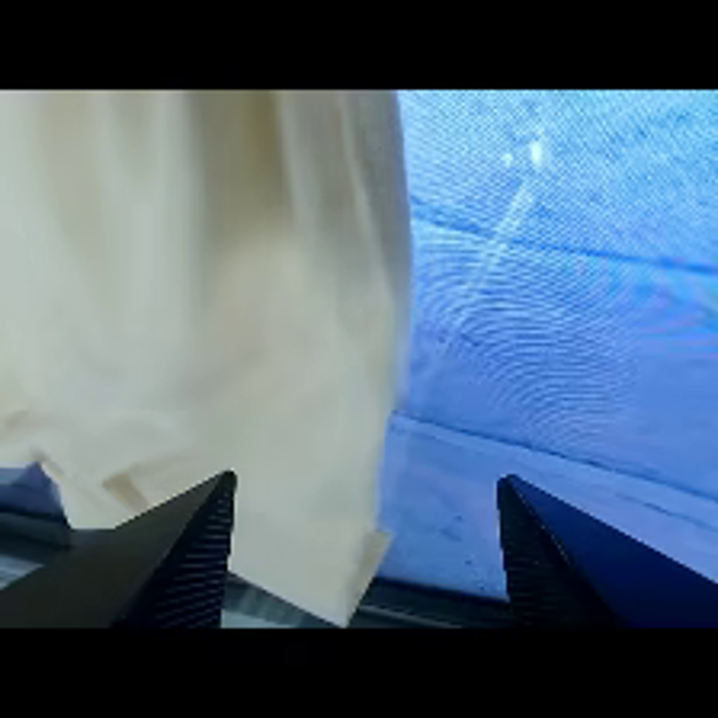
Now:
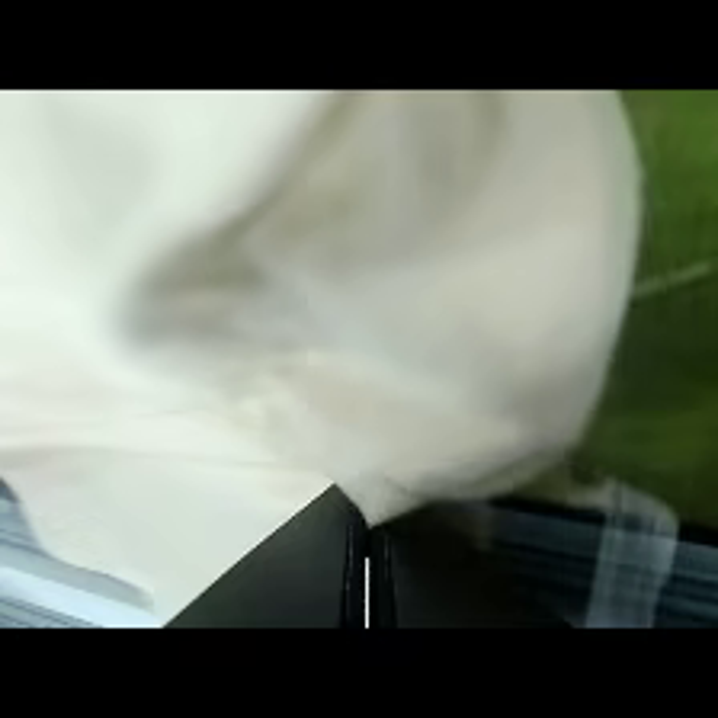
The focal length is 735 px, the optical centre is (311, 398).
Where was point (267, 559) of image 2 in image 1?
on the gripper
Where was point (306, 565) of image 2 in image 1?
on the gripper
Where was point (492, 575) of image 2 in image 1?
on the gripper
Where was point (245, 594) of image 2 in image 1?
on the gripper
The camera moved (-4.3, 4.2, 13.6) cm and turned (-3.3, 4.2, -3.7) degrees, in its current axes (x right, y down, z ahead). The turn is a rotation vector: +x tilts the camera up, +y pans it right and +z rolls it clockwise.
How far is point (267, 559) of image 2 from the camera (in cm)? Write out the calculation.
Same point in image 1: it moves with the camera, so can't triangulate
Estimated depth ≈ 12.4 cm
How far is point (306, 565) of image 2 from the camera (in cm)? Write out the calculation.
Same point in image 1: it moves with the camera, so can't triangulate
Estimated depth ≈ 12.2 cm
